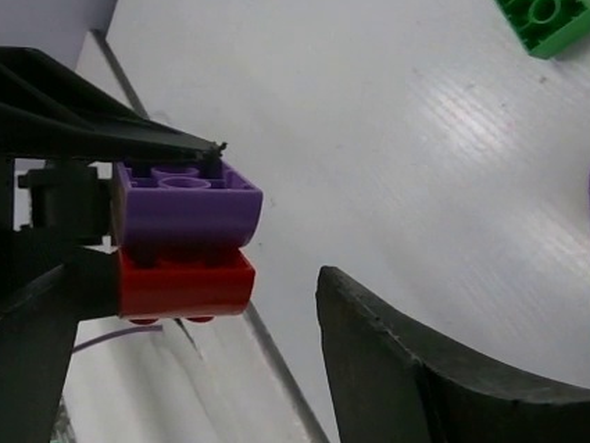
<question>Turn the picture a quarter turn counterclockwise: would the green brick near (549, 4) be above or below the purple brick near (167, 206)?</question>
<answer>above</answer>
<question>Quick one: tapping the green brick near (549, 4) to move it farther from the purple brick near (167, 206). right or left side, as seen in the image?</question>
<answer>left</answer>
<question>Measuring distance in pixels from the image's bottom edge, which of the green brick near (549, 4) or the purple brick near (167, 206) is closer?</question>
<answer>the purple brick</answer>
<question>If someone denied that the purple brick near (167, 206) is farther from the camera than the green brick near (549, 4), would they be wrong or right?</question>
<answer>right</answer>
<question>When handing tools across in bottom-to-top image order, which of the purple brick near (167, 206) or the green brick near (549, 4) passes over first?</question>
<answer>the purple brick</answer>
